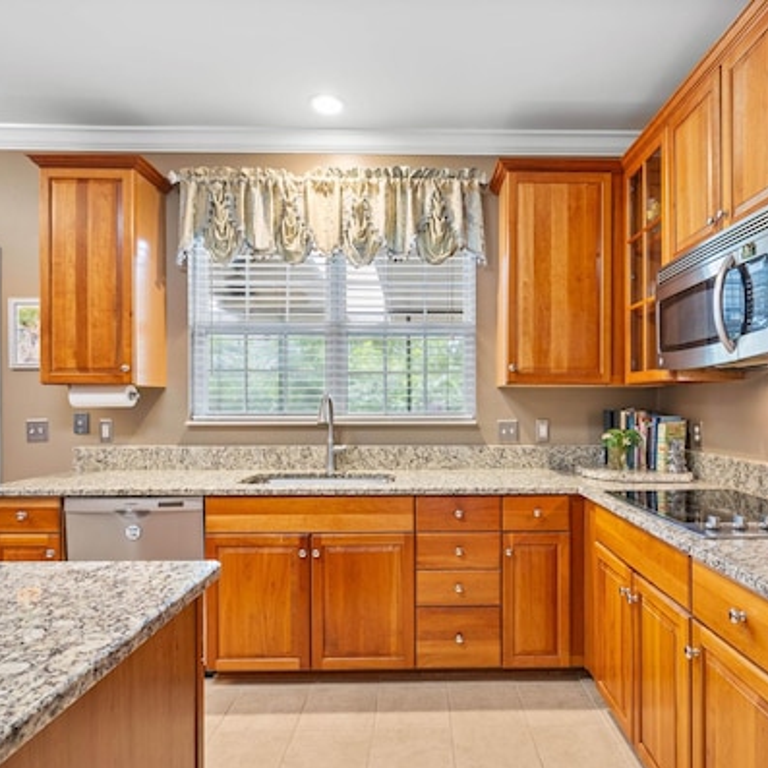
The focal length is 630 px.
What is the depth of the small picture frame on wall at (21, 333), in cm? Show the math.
Edge pixels: (23, 297), (23, 370)
True span ≈ 36.9 cm
Apparent span = 370 - 297 = 73 px
Distance from the camera = focal length · true span / apparent span = 630 · 36.9 / 73 = 318.5 cm
